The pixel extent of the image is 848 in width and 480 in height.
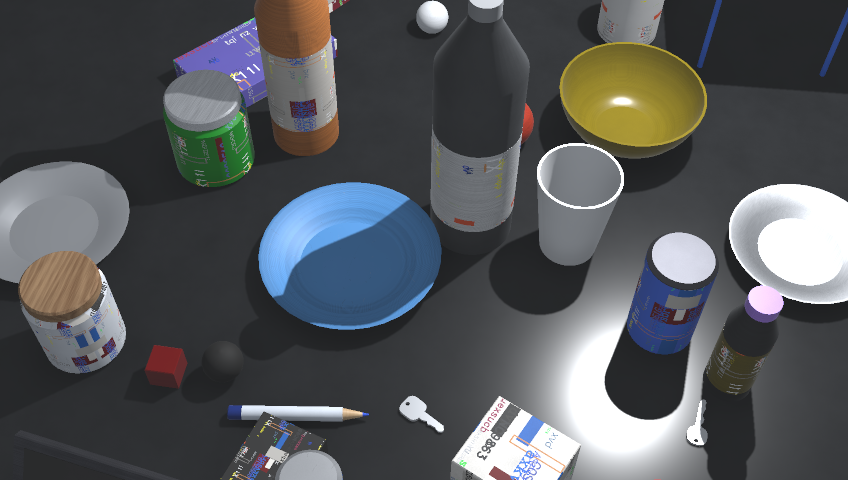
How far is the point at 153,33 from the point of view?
1314 millimetres

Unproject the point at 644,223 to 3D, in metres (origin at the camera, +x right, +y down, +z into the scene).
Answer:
(0.240, -0.018, 1.136)

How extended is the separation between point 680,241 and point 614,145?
19.5cm

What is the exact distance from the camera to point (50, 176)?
1.152m

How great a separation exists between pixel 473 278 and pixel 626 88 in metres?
0.328

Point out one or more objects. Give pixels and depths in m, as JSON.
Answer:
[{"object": "key", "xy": [419, 413], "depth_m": 0.991}]

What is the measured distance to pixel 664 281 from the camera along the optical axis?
94.4 centimetres

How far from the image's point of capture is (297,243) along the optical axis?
1107mm

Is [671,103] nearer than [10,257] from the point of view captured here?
No

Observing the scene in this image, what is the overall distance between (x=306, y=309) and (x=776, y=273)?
1.609 ft

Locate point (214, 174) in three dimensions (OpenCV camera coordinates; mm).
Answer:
(-229, -72, 1138)

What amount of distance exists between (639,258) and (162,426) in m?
0.516

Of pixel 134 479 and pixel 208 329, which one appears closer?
pixel 134 479

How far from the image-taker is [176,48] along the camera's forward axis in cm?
129.7

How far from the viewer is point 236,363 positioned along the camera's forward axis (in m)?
0.992

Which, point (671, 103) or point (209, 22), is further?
point (209, 22)

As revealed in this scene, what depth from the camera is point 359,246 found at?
1109 millimetres

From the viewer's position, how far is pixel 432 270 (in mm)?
1071
